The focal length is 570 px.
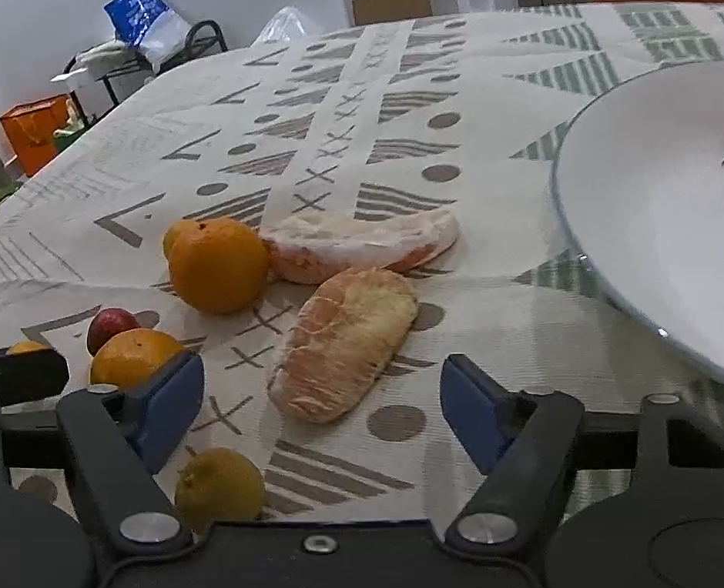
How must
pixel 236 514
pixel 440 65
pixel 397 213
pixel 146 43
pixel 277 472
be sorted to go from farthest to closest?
1. pixel 146 43
2. pixel 440 65
3. pixel 397 213
4. pixel 277 472
5. pixel 236 514

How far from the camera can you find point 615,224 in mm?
192

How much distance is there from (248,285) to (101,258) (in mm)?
115

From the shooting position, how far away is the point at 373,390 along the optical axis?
19.3cm

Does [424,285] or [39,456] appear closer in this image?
[39,456]

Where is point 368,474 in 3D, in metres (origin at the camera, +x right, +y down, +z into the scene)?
(0.002, 0.055, 0.168)

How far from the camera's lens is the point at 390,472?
167 mm

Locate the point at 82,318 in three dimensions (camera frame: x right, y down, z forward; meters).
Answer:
(-0.137, 0.015, 0.261)

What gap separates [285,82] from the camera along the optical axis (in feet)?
1.395

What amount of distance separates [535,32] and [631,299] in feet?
1.049

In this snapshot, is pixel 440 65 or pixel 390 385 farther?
pixel 440 65

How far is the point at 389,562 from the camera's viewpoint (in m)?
0.056

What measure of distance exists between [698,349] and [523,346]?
0.222 ft

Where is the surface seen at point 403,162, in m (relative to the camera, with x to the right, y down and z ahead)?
(0.022, -0.067, 0.290)

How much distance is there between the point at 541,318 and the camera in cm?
19.6

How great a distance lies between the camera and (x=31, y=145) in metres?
2.197

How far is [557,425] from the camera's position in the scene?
0.085 m

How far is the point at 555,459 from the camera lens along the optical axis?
0.247 ft

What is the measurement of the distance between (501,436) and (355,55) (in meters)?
0.402

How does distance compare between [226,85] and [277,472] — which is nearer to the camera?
[277,472]

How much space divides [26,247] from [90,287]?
9.0cm

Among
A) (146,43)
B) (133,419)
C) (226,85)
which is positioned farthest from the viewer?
(146,43)

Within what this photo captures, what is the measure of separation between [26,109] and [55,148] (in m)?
0.270
